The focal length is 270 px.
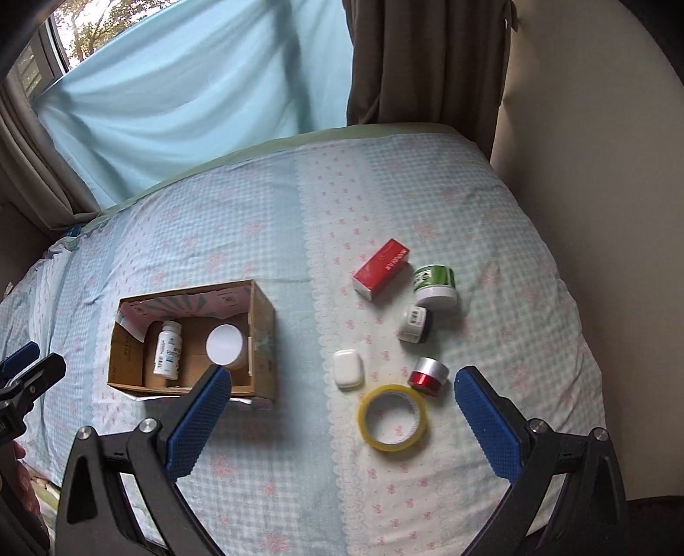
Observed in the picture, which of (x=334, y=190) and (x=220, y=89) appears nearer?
(x=334, y=190)

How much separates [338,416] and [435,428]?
0.149 metres

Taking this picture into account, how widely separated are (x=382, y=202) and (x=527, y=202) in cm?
51.8

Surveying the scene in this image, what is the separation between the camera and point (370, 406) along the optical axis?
364 millimetres

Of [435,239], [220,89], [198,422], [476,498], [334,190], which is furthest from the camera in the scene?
[220,89]

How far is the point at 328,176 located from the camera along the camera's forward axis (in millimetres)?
607

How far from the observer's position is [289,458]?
33.1cm

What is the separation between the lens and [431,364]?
1.132 ft

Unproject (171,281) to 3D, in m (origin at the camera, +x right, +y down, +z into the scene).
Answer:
(-0.385, 0.003, 0.513)

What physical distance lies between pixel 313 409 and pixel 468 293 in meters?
0.323

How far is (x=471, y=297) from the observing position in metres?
0.426

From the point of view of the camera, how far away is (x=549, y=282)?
414mm

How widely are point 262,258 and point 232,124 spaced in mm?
685

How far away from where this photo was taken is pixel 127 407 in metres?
0.374

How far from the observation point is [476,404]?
0.084m

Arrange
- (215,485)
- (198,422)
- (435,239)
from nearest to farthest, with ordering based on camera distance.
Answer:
(198,422)
(215,485)
(435,239)

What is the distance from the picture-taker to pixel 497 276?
0.435m

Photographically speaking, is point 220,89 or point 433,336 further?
point 220,89

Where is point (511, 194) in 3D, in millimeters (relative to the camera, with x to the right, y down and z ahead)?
(443, -225, 569)

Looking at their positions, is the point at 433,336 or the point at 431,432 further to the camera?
the point at 433,336

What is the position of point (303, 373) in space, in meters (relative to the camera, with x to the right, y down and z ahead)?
(-0.062, 0.153, 0.403)

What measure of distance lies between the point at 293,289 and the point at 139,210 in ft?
2.147

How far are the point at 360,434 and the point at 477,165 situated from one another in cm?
68.1
